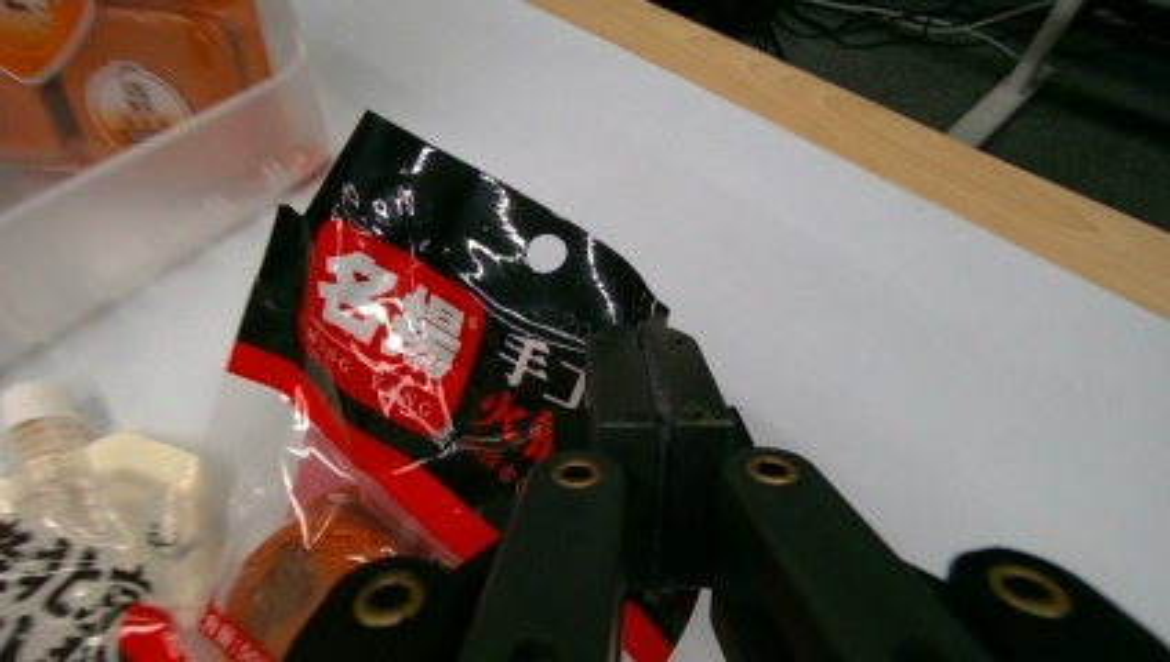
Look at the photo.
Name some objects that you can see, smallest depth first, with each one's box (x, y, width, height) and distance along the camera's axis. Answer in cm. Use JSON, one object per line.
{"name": "orange food package", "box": [226, 491, 188, 168], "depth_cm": 12.9}
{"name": "clear plastic bin", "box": [0, 0, 328, 367], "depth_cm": 19.8}
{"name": "orange food package", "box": [0, 0, 270, 168], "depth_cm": 21.8}

